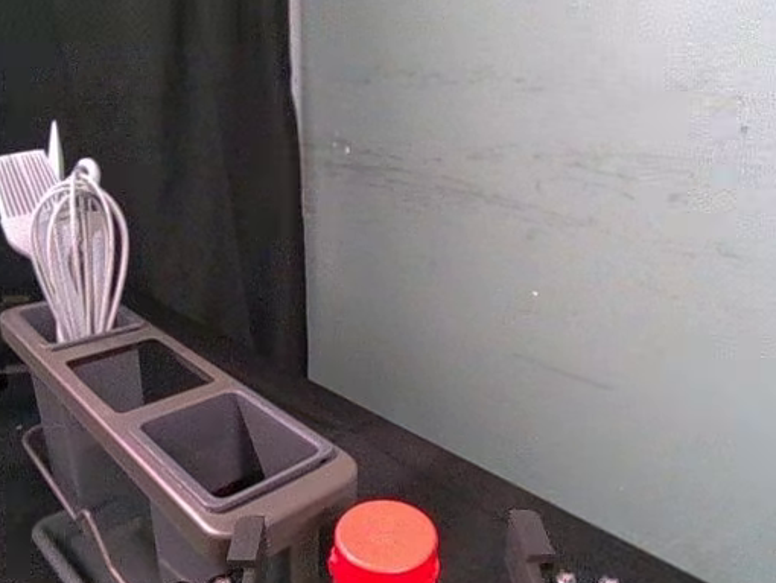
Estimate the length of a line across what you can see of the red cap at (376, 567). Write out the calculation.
Real size ≈ 3.2 cm
Endpoints: (327, 567), (440, 567)
Size in pixels = 440 - 327 = 113 px
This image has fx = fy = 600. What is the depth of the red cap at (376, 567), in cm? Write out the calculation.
Depth = focal length · real size / size in pixels = 600 · 3.2 / 113 = 17.0 cm
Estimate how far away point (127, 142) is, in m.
0.862
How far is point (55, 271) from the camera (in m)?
0.309
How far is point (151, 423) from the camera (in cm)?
23.3
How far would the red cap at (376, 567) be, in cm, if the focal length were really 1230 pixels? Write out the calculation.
Depth = focal length · real size / size in pixels = 1230 · 3.2 / 113 = 34.8 cm
